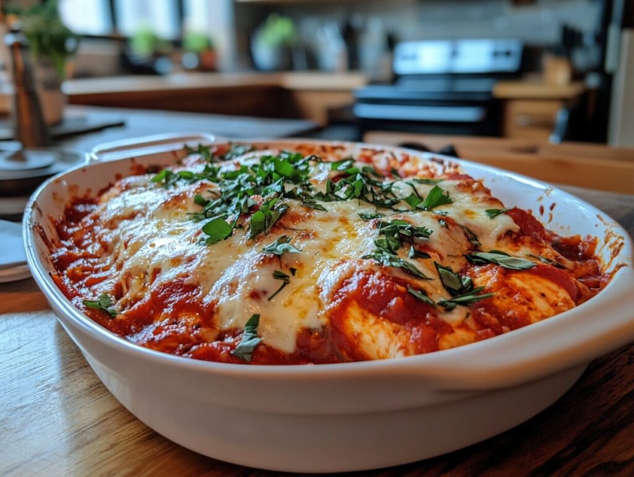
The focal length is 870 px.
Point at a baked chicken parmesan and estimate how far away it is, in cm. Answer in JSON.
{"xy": [312, 258], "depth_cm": 39.2}
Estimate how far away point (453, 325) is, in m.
0.364
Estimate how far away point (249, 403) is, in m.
0.328
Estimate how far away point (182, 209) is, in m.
0.449
